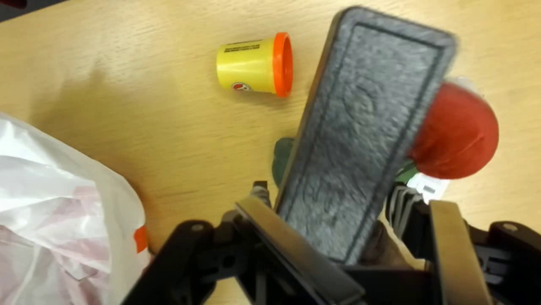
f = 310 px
point (424, 229) distance from lens (cm) ... 13.1
point (51, 110) range from camera (cm) ... 31.5
distance camera to point (525, 155) (cm) ... 27.7
